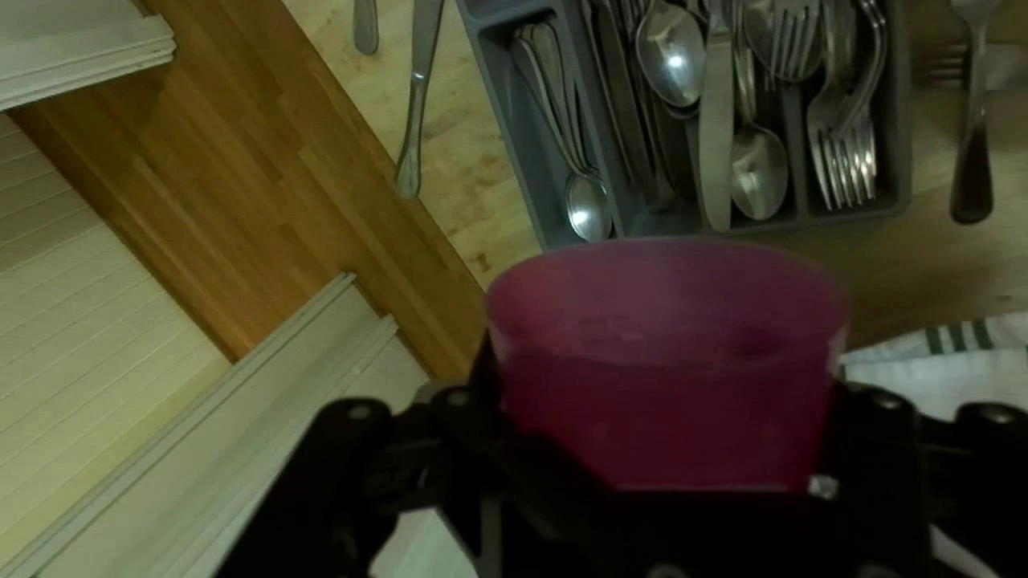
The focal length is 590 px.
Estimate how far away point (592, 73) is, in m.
0.405
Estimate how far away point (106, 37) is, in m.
1.556
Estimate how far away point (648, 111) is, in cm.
41.5
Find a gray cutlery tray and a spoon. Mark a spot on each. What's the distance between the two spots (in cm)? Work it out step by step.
Gray cutlery tray: pixel (491, 41), depth ≈ 41.6 cm
Spoon: pixel (669, 37), depth ≈ 37.4 cm
Gap in the image plane ≈ 11.6 cm
Depth gap = 41.6 - 37.4 = 4.2 cm
Straight-line distance = √(gap in the image plane² + depth gap²) = √(11.6² + 4.2²) = 12.3 cm
